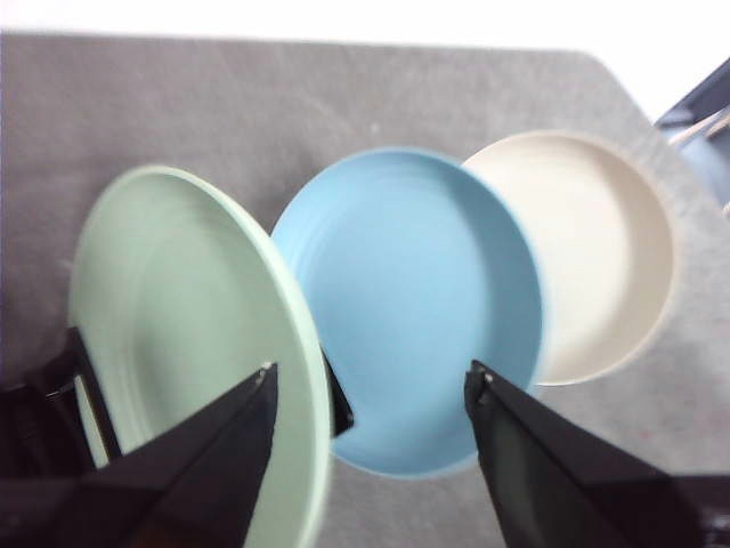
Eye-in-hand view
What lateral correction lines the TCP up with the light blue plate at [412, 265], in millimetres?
right by 25 millimetres

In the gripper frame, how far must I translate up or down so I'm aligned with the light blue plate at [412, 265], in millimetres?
down by 38 millimetres

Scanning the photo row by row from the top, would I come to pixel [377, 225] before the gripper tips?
yes

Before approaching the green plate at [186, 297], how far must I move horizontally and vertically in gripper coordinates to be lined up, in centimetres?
left by 9.5 centimetres, down by 3.2 centimetres

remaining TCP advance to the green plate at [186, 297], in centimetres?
12.9 centimetres

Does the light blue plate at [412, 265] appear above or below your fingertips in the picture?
above

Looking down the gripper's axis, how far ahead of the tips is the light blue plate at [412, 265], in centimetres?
19.7 centimetres

